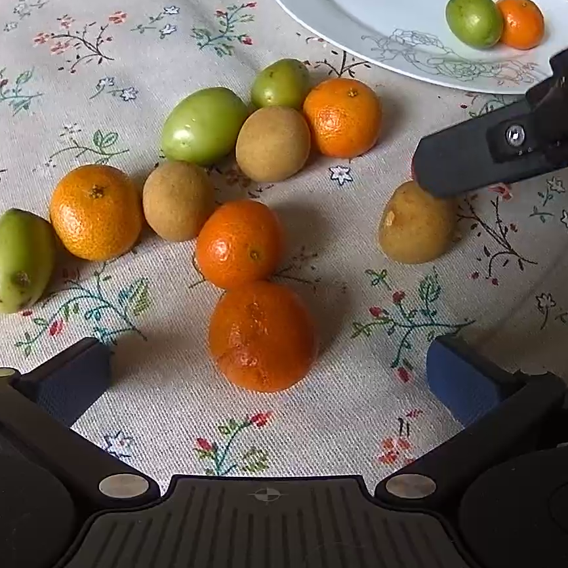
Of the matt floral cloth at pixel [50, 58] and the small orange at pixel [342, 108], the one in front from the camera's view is the small orange.
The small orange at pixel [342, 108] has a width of 29 mm.
